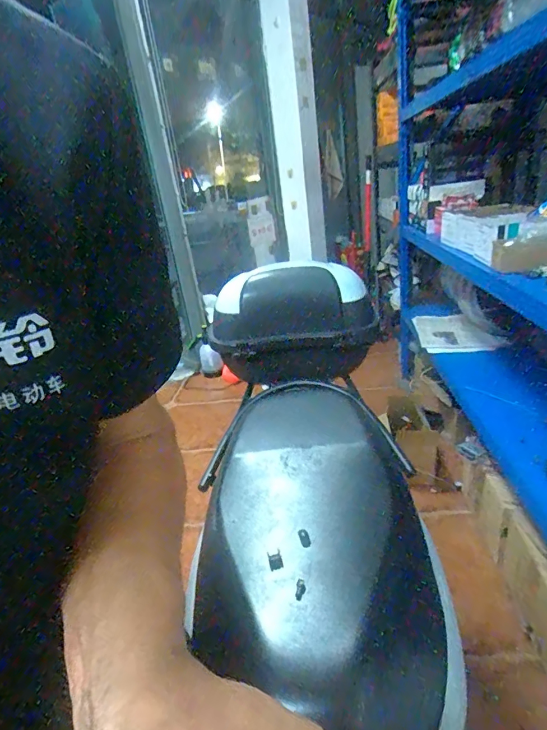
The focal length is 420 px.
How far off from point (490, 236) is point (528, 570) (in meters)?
0.933

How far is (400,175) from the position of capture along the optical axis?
217.5 cm

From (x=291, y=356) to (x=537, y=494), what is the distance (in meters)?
0.777

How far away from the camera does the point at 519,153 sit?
1.768m

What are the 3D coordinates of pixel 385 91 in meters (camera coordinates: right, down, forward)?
(0.586, -1.431, 2.222)

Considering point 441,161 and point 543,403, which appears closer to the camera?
point 543,403

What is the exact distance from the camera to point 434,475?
63.49 inches

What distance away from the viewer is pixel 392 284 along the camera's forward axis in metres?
2.771

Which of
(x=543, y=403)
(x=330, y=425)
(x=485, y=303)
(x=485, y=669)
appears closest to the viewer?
(x=330, y=425)

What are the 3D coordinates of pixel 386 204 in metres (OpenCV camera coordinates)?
(0.669, -0.952, 2.514)

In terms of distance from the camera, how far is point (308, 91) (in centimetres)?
232.2

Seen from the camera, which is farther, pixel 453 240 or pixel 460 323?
pixel 460 323

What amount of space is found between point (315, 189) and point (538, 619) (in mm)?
2467

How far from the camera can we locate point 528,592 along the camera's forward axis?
1095mm

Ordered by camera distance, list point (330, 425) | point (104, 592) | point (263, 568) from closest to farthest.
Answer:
point (104, 592)
point (263, 568)
point (330, 425)

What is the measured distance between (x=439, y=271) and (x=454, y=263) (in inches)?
32.99

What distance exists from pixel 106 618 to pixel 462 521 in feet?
5.063

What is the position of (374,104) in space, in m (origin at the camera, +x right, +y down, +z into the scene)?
(0.570, -1.471, 2.392)

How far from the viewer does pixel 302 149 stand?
8.541ft

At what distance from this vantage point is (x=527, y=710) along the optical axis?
945 mm

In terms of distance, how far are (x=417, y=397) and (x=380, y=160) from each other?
138.5 centimetres

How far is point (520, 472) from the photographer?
1186 mm

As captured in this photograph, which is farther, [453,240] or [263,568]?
[453,240]
